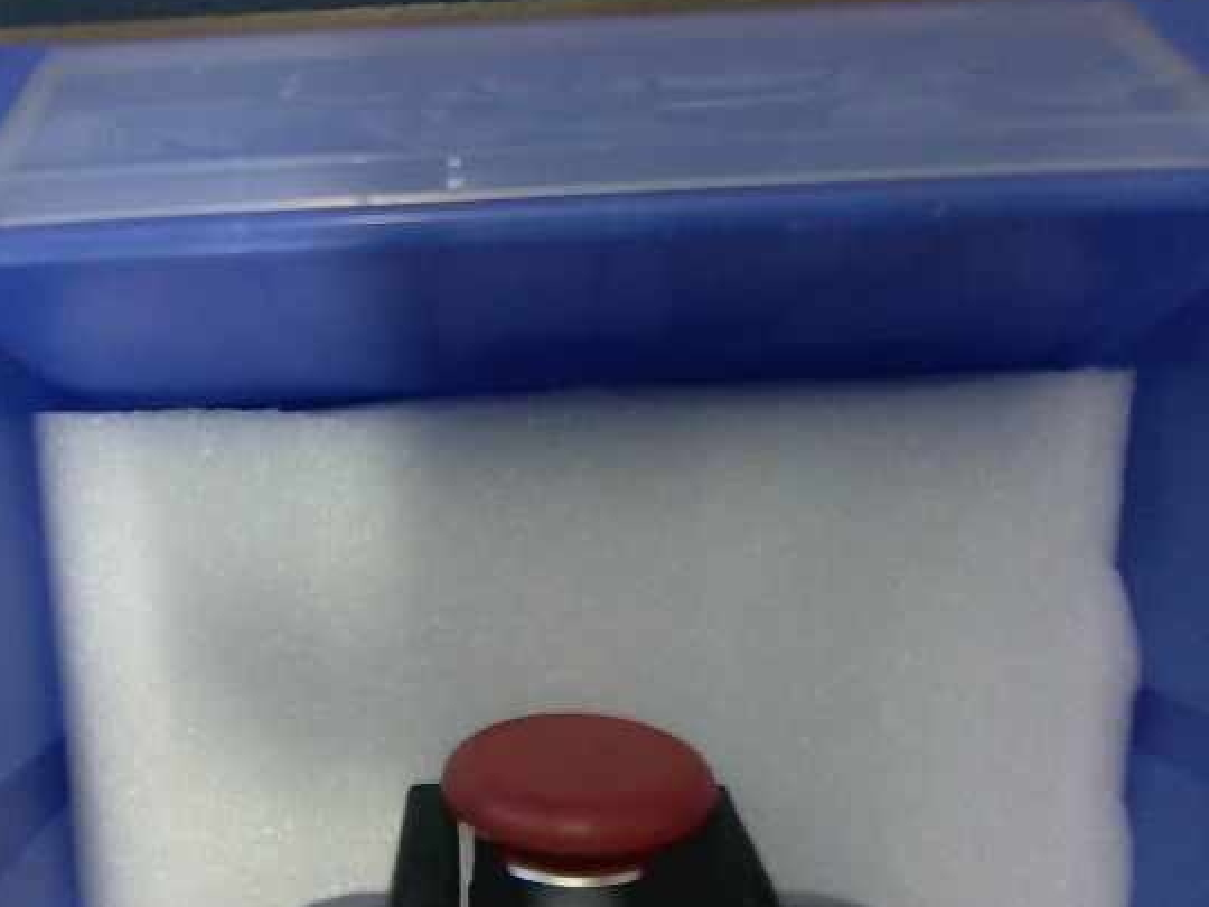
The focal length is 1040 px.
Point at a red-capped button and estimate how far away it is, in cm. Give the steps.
Location: (583, 782)
Endpoints: (441, 784), (716, 800)
Size in the image = sqrt((716 - 441)**2 + (800 - 784)**2) = 275 px
Actual size ~ 3.5 cm
Depth = focal length * actual size / size in the image = 1040 * 3.5 / 275 = 13.2 cm
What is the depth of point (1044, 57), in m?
0.14
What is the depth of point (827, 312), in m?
0.15
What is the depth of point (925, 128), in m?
0.13
